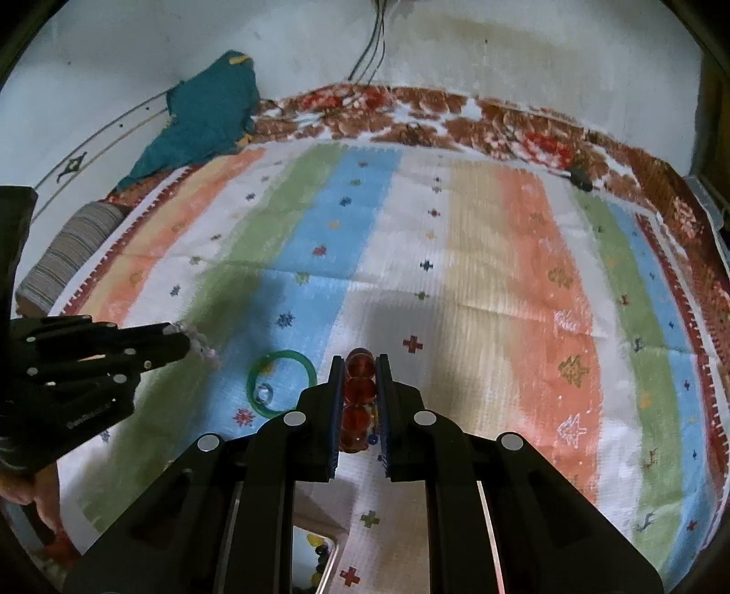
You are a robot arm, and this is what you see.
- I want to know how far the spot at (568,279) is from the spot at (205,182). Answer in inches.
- They're about 28.6 in apart.
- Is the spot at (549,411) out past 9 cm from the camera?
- yes
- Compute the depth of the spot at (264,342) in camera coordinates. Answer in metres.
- I'd say 0.290 m.
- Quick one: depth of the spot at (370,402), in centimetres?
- That's 11.7 cm.
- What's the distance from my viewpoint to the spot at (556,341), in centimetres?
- About 26.3 cm.
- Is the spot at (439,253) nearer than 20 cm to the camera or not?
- no
